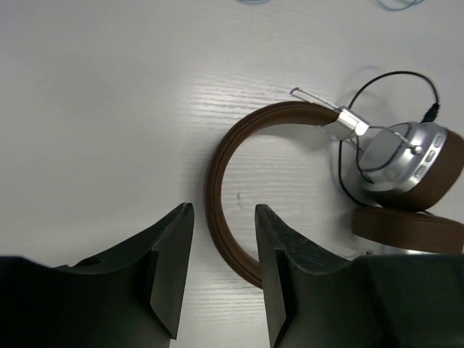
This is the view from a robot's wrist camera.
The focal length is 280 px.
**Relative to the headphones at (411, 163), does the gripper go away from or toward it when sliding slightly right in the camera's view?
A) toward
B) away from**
A) toward

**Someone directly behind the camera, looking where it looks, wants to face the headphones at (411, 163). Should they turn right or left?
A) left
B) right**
B) right

